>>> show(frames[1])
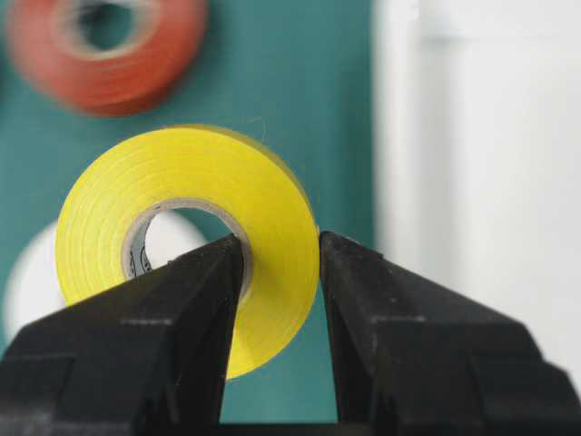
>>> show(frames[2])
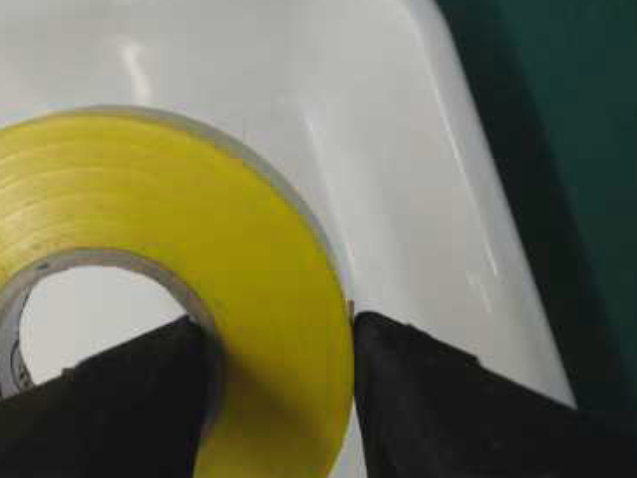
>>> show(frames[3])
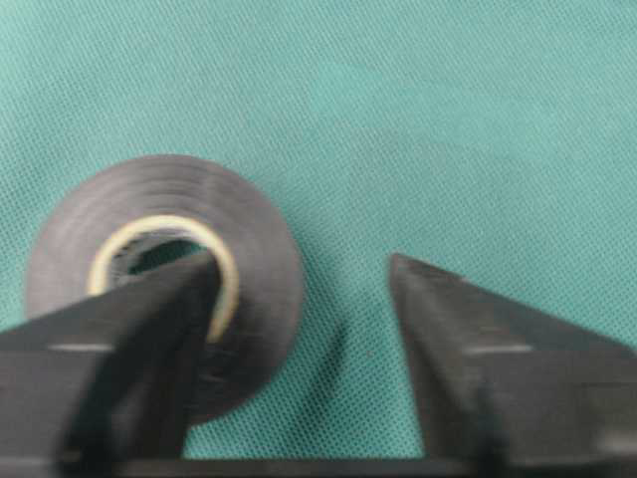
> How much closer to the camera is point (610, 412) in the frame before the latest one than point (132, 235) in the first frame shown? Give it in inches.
1.5
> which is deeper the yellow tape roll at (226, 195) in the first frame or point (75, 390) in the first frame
yellow tape roll at (226, 195) in the first frame
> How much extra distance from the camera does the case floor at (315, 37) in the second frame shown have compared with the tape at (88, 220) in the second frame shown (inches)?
4.5
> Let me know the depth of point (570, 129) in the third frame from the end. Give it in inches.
10.2
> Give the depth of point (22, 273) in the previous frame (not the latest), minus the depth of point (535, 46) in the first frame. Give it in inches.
-4.6
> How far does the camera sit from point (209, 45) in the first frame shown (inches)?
10.1
